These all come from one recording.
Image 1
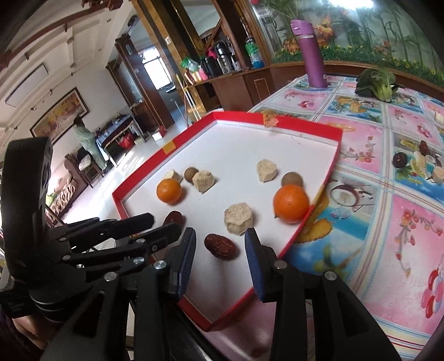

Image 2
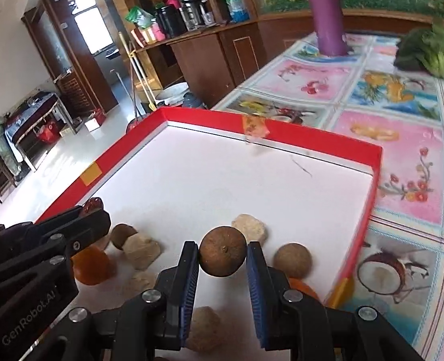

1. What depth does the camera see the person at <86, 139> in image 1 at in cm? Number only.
258.4
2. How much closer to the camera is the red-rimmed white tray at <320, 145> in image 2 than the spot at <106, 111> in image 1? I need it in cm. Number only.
336.4
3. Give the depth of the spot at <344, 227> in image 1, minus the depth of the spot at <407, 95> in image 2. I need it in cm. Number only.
-12.1
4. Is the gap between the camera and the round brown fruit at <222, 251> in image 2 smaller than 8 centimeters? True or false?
false
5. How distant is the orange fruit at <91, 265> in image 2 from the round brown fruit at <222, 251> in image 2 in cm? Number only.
10.8
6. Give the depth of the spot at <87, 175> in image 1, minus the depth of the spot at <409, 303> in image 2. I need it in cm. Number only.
280.7
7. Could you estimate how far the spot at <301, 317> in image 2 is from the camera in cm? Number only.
6.5
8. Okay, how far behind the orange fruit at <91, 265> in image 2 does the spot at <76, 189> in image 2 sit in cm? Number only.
8.5
